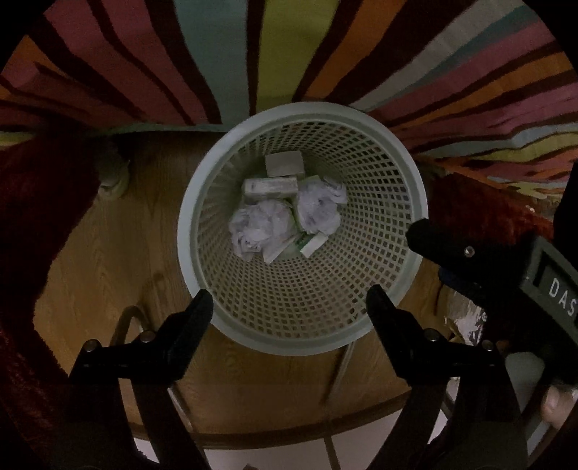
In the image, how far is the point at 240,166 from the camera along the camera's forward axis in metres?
0.230

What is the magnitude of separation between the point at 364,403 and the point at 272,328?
0.756m

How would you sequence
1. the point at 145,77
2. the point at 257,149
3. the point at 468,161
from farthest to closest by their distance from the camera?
1. the point at 468,161
2. the point at 257,149
3. the point at 145,77

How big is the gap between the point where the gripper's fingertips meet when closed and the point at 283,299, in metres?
0.158

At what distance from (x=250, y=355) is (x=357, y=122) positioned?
19.89 inches

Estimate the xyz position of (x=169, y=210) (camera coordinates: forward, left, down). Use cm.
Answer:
(35.5, 21.4, -4.4)

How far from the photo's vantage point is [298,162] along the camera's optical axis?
278mm

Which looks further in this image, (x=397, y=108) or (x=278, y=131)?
(x=278, y=131)

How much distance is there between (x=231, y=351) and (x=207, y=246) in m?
0.361

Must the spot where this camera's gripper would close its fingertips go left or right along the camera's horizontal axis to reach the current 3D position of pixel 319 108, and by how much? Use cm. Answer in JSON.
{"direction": "right", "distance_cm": 2.5}

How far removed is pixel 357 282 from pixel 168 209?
1.092ft

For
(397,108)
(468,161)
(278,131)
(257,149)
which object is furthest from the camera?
(468,161)

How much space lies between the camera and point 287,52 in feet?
0.291

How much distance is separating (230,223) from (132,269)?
252 mm

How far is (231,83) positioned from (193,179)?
0.247 ft

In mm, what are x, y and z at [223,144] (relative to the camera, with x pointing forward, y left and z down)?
(149, 48, -67)

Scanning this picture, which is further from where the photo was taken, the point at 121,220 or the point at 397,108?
the point at 121,220

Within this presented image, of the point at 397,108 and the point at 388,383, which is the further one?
the point at 388,383

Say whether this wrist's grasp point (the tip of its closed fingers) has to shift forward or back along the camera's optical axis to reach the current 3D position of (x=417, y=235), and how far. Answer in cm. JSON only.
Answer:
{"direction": "back", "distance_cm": 3.4}

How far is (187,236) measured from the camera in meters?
0.159

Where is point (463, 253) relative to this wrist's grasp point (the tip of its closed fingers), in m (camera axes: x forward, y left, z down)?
(-0.059, -0.073, -0.027)

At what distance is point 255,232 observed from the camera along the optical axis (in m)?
0.301

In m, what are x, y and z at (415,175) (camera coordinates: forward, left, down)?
(0.193, -0.129, -0.060)

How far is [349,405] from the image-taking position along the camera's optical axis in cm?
61.7

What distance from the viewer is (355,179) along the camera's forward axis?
0.917 ft

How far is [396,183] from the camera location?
0.217m

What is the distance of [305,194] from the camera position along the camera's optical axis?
11.57 inches
